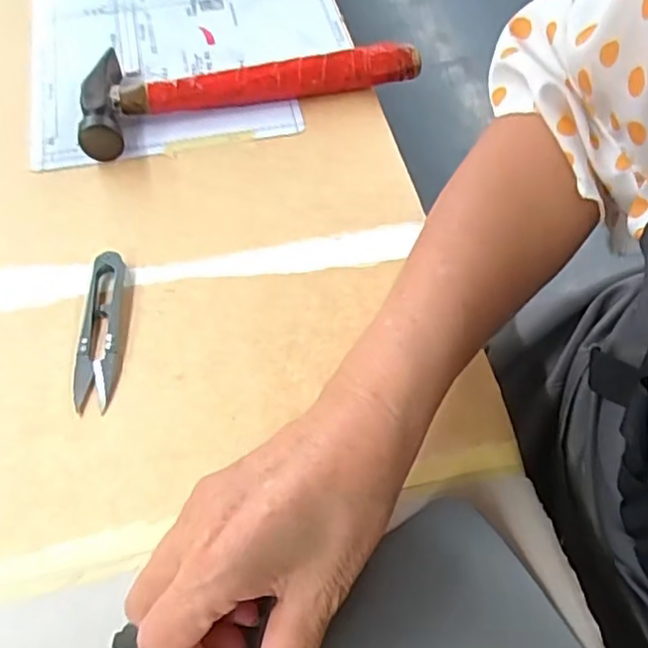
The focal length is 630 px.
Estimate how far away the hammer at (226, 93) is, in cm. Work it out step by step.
Opposite edges: (77, 136), (413, 46)
True size across the view ≈ 25.8 cm
Size in pixels = √((413 − 77)² + (136 − 46)²) = 348 px
Depth = focal length × true size / size in pixels = 630 × 25.8 / 348 = 46.7 cm
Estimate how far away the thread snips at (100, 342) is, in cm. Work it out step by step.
Opposite edges: (106, 252), (82, 414)
True size across the view ≈ 9.3 cm
Size in pixels = √((106 − 82)² + (414 − 252)²) = 164 px
Depth = focal length × true size / size in pixels = 630 × 9.3 / 164 = 35.7 cm
